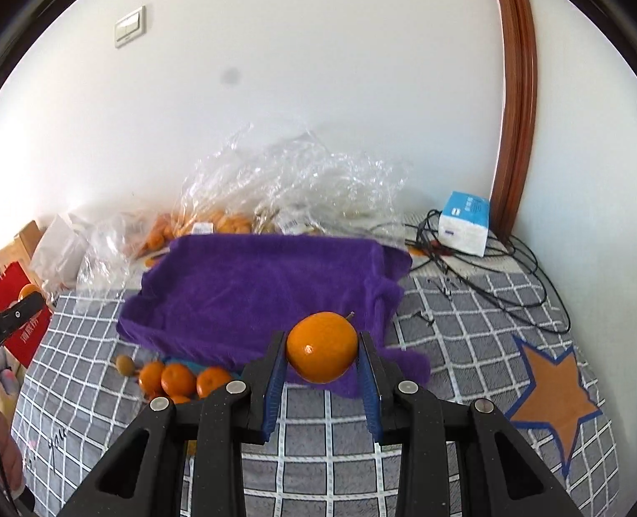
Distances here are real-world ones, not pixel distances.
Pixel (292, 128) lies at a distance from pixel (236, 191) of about 15.9 cm.
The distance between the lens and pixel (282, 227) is 41.1 cm.
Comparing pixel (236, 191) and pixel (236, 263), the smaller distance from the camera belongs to pixel (236, 263).
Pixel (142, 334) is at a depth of 24.9 cm.
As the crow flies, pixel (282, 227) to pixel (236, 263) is 9.4 cm.
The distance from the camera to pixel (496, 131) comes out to 40.7 cm.
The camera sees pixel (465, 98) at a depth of 37.8 cm.
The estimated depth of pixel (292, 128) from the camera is 43.6 cm.
